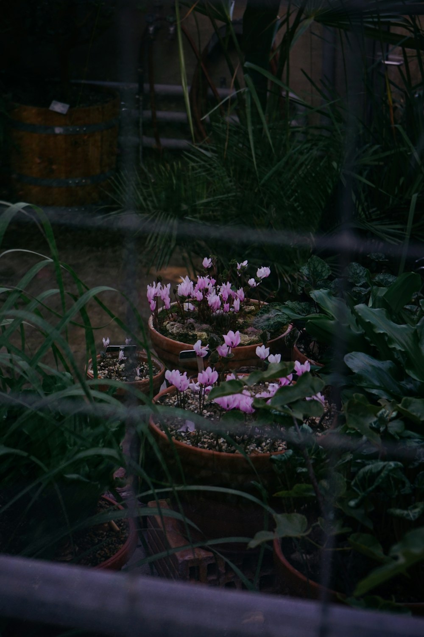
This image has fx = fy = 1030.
Query: If you stretched a string from the green leaf at <380, 480> straight to the terracotta pot rim at <190, 346>, how long would it be?
Result: Best guess: 0.72 m.
Query: If you stretched a string from the terracotta pot at <217, 474> straight to the wooden barrel planter at <63, 152>, how long would it be?
Result: Best guess: 1.97 m.
Query: If you stretched a string from point <271, 224> straight to point <221, 171>, how long would it be?
Result: Best guess: 0.26 m.
